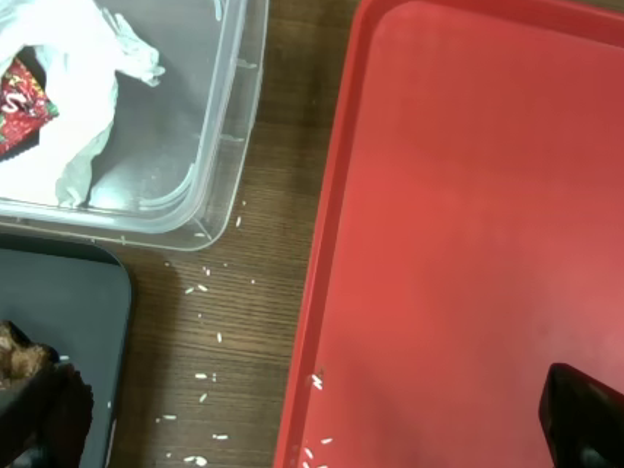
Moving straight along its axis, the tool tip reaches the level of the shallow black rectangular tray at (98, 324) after 13.9 centimetres.
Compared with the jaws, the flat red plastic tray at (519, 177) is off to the right.
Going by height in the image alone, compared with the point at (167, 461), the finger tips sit higher.
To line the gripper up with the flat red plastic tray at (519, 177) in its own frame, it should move 12.9 centimetres right and 3.3 centimetres down.
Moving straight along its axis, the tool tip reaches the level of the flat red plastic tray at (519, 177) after 20.9 centimetres.
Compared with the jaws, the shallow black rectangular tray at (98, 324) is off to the left.
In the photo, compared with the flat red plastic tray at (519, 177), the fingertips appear lower.
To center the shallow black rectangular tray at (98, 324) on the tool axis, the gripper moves 12.0 centimetres left and 9.4 centimetres down.
